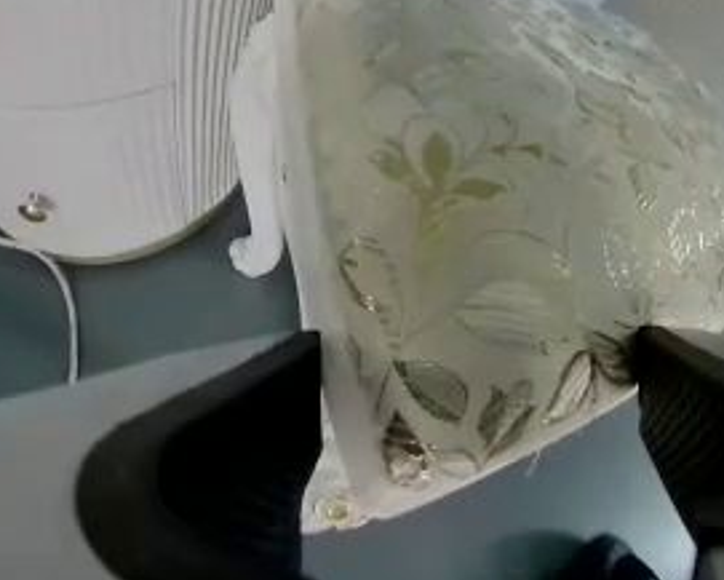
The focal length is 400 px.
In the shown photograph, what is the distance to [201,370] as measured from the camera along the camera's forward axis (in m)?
0.100

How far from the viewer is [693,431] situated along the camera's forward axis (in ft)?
0.266

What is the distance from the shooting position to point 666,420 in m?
0.092

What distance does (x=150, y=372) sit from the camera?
3.82 inches

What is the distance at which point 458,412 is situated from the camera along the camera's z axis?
0.341 ft

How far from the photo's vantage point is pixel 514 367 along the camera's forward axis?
105 millimetres

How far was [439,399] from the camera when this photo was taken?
0.104 m
